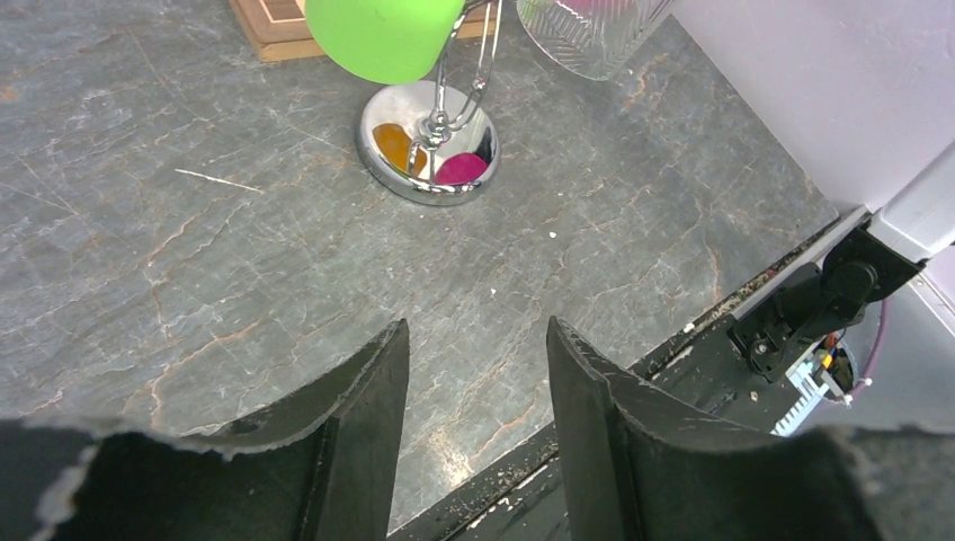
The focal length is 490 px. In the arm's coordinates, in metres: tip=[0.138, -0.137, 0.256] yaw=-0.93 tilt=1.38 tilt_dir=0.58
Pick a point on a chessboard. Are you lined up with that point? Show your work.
Chessboard: pixel (279, 38)
Spot straight below the gripper: (371, 449)
Error right in the image ≈ -0.130 m
Error up in the image ≈ 0.363 m
Image right, in the arm's axes = (cos(yaw), sin(yaw)) = (cos(-0.93), sin(-0.93)) = (0.598, -0.802)
Image up, in the arm's axes = (-sin(yaw), cos(yaw)) = (0.802, 0.598)
Move = error right × image right + error up × image up = -0.130 × (0.598, -0.802) + 0.363 × (0.802, 0.598) = (0.213, 0.321) m
New position = tip + move = (0.138, -0.137) + (0.213, 0.321) = (0.351, 0.184) m
Distance to move = √(0.213² + 0.321²) = 0.385 m
Lined up (within 0.02 m)? 0.385 ≥ 0.02, so no
